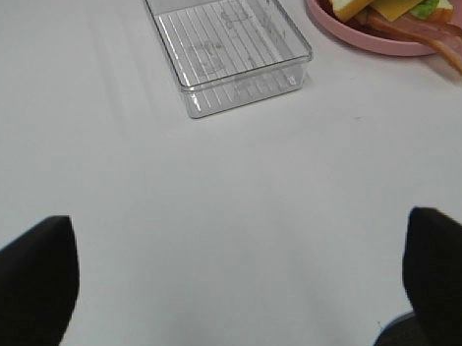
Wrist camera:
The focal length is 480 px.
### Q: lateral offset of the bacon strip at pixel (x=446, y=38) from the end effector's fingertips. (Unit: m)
Close to 0.216 meters to the right.

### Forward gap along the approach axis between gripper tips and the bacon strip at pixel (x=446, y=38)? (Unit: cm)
Around 38.4 centimeters to go.

